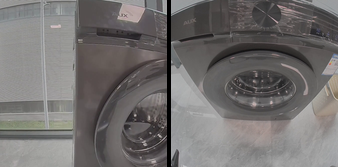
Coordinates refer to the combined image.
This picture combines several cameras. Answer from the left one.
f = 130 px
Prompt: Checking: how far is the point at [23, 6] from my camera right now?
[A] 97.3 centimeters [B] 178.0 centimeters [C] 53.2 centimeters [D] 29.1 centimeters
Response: [A] 97.3 centimeters

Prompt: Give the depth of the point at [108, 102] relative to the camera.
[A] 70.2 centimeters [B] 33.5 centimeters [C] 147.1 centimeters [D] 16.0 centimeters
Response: [B] 33.5 centimeters

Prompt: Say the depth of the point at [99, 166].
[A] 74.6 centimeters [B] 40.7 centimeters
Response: [B] 40.7 centimeters

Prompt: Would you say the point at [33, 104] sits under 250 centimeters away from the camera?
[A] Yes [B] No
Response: [A] Yes

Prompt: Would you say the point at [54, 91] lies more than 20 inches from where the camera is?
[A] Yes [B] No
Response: [A] Yes

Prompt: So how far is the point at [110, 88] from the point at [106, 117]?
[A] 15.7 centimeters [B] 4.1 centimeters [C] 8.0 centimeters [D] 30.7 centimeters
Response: [C] 8.0 centimeters

